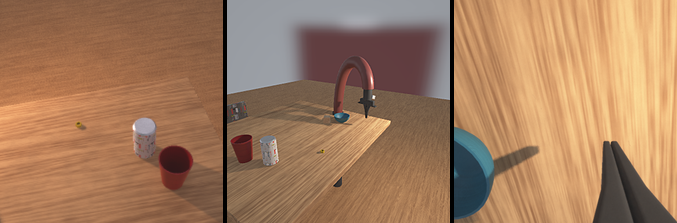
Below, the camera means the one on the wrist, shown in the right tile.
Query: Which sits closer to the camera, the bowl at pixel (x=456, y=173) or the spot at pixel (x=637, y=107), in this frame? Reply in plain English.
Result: I'd say the spot at pixel (x=637, y=107).
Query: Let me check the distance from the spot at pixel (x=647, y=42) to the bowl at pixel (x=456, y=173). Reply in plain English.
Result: Close to 27.9 cm.
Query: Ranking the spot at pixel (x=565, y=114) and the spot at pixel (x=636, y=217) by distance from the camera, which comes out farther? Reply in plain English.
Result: It would be the spot at pixel (x=565, y=114).
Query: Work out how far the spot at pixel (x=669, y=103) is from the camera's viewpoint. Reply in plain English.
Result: That's 17.1 cm.
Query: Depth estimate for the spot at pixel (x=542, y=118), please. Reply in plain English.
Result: It's roughly 19.4 cm from the lens.
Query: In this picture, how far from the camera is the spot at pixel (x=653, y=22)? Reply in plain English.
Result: About 15.0 cm from the camera.
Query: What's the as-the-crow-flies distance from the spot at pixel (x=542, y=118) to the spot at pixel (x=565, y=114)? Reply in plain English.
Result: Just about 2.7 cm.
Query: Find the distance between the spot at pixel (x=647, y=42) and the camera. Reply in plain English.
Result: I'd estimate 15.6 cm.
